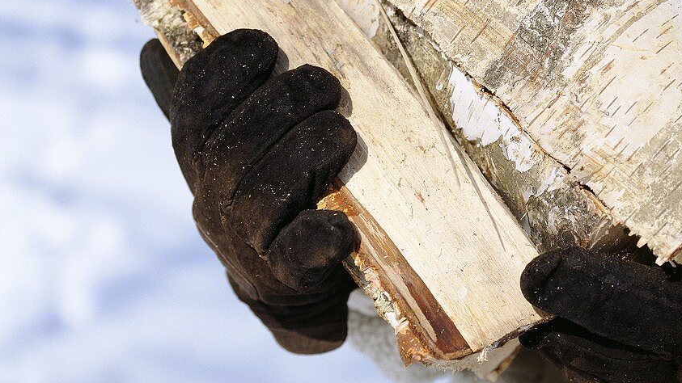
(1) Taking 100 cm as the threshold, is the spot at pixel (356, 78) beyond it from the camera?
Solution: No.
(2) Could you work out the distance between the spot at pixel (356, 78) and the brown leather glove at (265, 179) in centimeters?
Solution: 7.0
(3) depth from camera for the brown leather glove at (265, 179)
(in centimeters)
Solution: 58.8
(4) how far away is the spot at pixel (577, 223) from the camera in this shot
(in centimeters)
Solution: 59.3
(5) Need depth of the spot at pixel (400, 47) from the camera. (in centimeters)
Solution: 63.8
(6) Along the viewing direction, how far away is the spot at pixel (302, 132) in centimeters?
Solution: 59.4
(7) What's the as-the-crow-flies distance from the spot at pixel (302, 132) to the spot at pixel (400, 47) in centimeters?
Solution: 7.1
